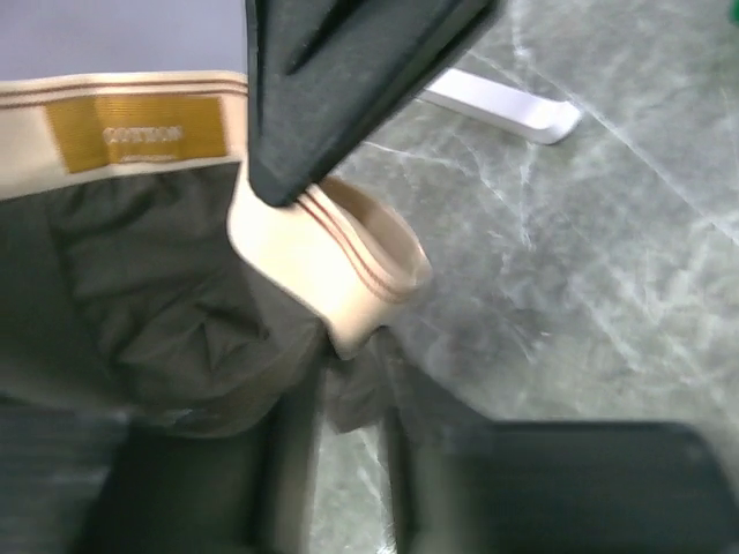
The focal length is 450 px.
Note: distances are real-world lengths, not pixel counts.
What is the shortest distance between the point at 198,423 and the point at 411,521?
0.050 meters

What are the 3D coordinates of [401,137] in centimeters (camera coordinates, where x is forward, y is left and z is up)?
(43.4, -3.2, 13.6)

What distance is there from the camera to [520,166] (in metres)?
0.377

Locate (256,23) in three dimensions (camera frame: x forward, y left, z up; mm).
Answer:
(111, 28, 64)

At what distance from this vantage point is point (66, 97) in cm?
14.3

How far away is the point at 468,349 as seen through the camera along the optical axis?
0.325 m

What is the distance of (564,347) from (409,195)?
0.182 meters

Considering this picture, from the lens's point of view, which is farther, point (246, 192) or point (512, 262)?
point (512, 262)

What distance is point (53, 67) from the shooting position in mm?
416

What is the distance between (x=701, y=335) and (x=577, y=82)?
0.788 ft

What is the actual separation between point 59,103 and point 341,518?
0.281 m

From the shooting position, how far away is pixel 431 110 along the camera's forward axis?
1.433 ft

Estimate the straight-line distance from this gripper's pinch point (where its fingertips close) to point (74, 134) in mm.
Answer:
114

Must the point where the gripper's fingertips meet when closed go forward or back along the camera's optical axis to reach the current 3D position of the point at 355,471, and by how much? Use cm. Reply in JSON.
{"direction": "forward", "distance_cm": 16.3}

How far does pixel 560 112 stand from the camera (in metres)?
0.357

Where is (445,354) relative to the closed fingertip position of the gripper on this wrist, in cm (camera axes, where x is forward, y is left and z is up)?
(17.9, -6.2, -3.7)

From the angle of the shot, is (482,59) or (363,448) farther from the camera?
(482,59)

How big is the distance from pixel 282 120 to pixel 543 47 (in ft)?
1.325

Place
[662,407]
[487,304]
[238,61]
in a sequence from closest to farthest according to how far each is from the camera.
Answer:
[662,407]
[487,304]
[238,61]

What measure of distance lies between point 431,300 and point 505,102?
0.185 meters

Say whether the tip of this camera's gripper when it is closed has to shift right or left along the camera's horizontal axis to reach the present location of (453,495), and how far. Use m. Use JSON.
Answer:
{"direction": "right", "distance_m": 0.016}

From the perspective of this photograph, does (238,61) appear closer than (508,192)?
No

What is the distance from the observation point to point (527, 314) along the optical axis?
32.2 centimetres

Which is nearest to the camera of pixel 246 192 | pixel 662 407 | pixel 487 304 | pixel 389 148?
pixel 246 192

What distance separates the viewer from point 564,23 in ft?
1.417

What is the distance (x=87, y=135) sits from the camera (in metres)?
0.152

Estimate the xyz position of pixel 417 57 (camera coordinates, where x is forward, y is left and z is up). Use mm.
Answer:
(104, -11, 52)
